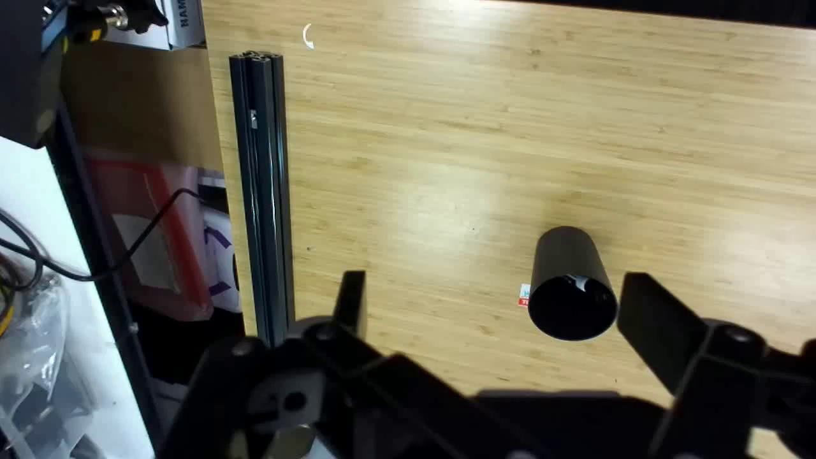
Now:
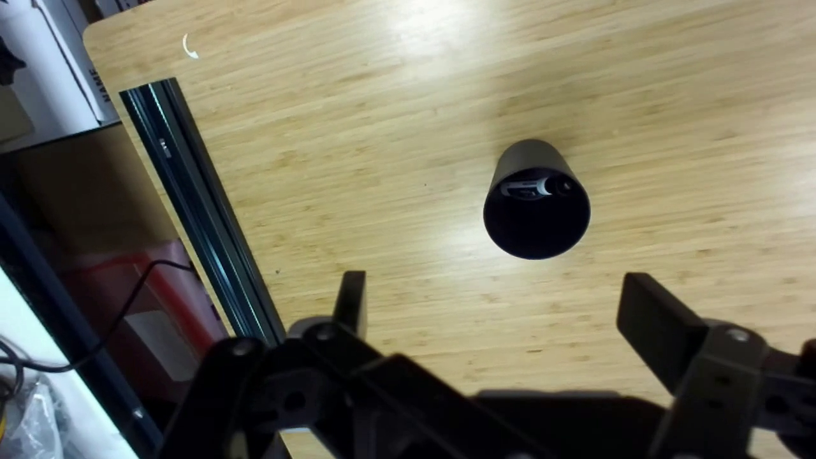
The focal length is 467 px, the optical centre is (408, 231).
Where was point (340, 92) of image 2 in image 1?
[434, 130]
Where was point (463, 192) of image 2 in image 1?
[503, 246]
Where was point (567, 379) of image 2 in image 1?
hidden
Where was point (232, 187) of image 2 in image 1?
[297, 166]
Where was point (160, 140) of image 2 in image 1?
[252, 111]
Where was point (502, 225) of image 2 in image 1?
[535, 299]
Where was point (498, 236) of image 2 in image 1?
[532, 311]
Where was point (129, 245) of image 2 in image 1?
[147, 156]
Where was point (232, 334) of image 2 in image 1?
[245, 286]
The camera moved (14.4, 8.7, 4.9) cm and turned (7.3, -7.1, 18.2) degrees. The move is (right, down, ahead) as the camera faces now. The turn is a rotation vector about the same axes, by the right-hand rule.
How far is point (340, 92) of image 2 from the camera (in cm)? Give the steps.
In image 1: (434, 130)
Lens distortion: small
Corrected for the turn = (434, 130) rotated by (-7.3, 7.1, -18.2) degrees = (467, 177)
Shift in x = 467 - 340 = 127 px
Pixels from centre = 467 - 408 = 59 px
Depth = (focal length · move right - pixels from centre · move ahead) / shift = (467 · 14.4 - 59 · 4.9) / 127 = (6724.8 - 289.1) / 127 = 6435.7 / 127 = 50.7 cm
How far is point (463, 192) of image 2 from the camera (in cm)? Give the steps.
In image 1: (503, 246)
Lens distortion: small
Corrected for the turn = (503, 246) rotated by (-7.3, 7.1, -18.2) degrees = (575, 265)
Shift in x = 575 - 463 = 112 px
Pixels from centre = 575 - 408 = 167 px
Depth = (focal length · move right - pixels from centre · move ahead) / shift = (467 · 14.4 - 167 · 4.9) / 112 = (6724.8 - 818.3) / 112 = 5906.5 / 112 = 52.7 cm
